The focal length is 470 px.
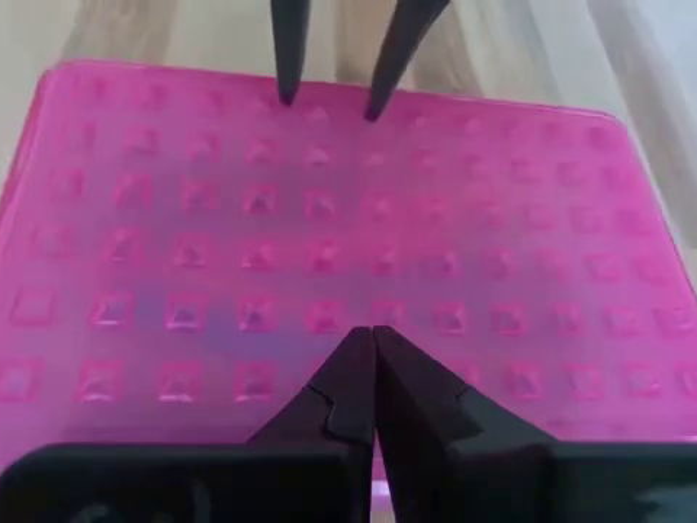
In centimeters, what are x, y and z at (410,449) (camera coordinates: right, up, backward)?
(0.9, -2.9, -7.4)

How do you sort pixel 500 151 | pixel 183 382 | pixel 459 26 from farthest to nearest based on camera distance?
1. pixel 459 26
2. pixel 500 151
3. pixel 183 382

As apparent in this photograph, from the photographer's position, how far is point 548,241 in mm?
145

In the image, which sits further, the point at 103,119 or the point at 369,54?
the point at 369,54

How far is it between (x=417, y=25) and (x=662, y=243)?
0.103m

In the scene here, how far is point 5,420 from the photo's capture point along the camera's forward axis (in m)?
0.097

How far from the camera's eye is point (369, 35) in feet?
0.876

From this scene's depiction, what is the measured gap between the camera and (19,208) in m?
0.117

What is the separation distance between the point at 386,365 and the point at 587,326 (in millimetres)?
77

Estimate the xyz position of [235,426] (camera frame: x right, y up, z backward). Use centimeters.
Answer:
(-2.5, -3.7, -10.5)

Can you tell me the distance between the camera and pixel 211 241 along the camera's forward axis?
12.3cm

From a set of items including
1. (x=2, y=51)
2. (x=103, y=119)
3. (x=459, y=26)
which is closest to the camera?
(x=103, y=119)

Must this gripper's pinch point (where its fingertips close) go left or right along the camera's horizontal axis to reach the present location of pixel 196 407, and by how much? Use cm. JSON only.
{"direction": "left", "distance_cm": 4.0}

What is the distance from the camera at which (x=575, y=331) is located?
133mm

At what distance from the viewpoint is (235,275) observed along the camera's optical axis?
121 millimetres

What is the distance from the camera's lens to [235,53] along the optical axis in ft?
0.789

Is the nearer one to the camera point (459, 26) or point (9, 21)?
point (9, 21)

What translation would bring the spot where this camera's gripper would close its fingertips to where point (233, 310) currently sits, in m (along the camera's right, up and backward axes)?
(-0.034, 0.007, -0.007)

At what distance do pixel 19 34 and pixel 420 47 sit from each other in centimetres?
20.6

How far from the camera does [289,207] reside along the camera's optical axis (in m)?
0.133

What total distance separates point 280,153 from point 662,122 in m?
0.254

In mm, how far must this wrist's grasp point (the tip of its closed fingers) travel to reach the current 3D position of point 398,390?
31

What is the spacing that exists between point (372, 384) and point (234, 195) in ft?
0.248

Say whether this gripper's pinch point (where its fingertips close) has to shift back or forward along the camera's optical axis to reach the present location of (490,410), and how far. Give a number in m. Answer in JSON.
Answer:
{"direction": "back", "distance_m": 0.042}

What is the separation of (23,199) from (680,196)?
29.6 cm

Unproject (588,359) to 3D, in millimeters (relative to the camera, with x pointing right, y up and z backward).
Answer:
(65, -26, -129)

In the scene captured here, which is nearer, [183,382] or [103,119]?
[183,382]
